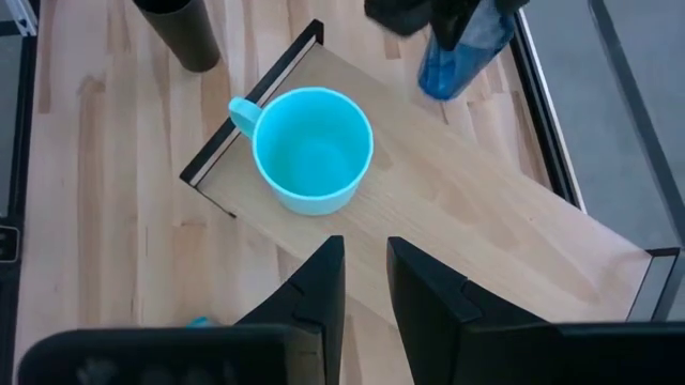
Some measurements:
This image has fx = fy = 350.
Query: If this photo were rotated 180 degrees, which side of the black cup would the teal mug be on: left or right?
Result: left
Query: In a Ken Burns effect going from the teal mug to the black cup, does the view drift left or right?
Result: left
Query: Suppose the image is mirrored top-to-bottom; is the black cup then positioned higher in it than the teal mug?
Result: no
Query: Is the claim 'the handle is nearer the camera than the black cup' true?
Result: yes
